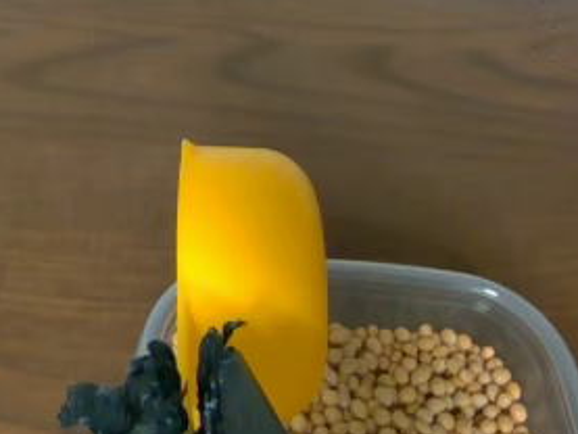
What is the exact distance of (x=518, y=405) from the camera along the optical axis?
0.28m

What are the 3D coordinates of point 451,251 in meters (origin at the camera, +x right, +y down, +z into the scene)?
(0.086, 0.018, 0.389)

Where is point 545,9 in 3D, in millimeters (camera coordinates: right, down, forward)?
(186, -154, 527)

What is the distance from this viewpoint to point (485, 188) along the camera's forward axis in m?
0.42

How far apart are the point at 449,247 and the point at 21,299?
0.23 metres

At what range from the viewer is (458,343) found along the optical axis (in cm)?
30.2

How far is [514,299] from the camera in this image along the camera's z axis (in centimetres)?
28.5

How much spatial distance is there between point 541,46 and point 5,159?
14.69 inches

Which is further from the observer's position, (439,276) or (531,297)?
(531,297)

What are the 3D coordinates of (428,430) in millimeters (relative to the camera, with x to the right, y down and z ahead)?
(51, 80, 275)

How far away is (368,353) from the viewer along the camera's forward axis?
295 millimetres

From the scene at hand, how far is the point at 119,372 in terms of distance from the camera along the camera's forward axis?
0.32 m

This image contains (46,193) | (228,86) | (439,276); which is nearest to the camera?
(439,276)

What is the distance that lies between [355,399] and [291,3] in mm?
311

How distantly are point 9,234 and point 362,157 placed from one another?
210 millimetres

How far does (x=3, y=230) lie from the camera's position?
349 mm

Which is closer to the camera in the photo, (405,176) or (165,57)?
(405,176)

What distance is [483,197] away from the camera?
41.4cm

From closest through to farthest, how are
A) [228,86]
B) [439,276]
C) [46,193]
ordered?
1. [439,276]
2. [46,193]
3. [228,86]

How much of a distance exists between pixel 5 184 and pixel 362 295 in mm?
209

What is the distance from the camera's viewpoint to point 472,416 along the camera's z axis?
0.29 meters

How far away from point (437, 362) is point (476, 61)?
0.846 ft

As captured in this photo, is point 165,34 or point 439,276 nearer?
point 439,276
